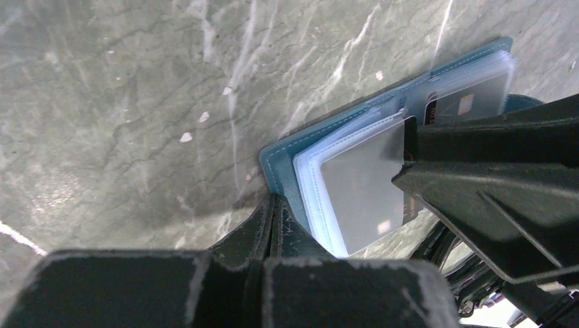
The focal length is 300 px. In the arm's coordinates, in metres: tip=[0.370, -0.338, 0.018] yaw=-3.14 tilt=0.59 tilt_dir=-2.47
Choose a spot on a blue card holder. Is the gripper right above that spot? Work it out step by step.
Blue card holder: at (276, 155)
Going straight down, the gripper lands at: (273, 196)
Gap right in the image: about 0.000 m
Gap up in the image: about 0.026 m
Image right, in the arm's axes = (cos(yaw), sin(yaw)) = (cos(-3.14), sin(-3.14)) = (-1.000, -0.002)
Image up, in the arm's axes = (-sin(yaw), cos(yaw)) = (0.002, -1.000)
Move = gap right * image right + gap up * image up = 0.000 * (-1.000, -0.002) + 0.026 * (0.002, -1.000) = (0.000, -0.026) m
Goal = tip + move = (0.370, -0.338) + (0.000, -0.026) = (0.370, -0.364) m
Length of the move = sqrt(0.000^2 + (-0.026)^2) = 0.026 m
Lined up (within 0.02 m)? 0.026 >= 0.02, so no
